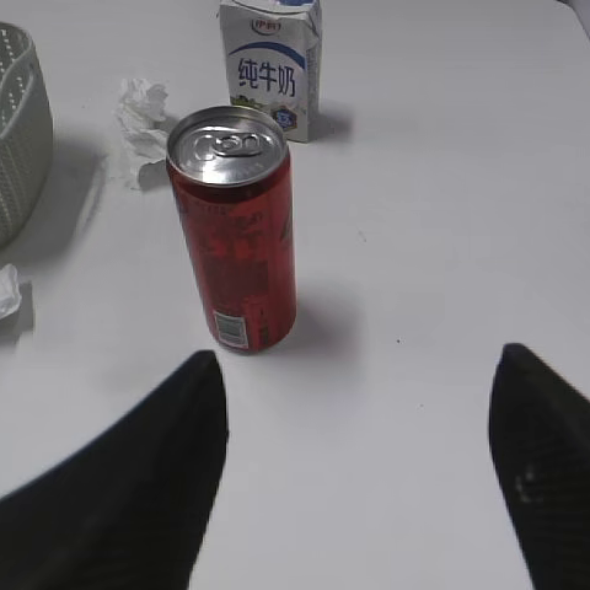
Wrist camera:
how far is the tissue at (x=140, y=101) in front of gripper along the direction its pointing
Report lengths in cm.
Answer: 36.6 cm ahead.
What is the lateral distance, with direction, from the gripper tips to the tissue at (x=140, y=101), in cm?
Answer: My estimate is 15.7 cm to the left.
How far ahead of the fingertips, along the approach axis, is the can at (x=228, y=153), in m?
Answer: Around 0.156 m forward.
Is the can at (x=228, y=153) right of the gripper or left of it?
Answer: I'd say left.
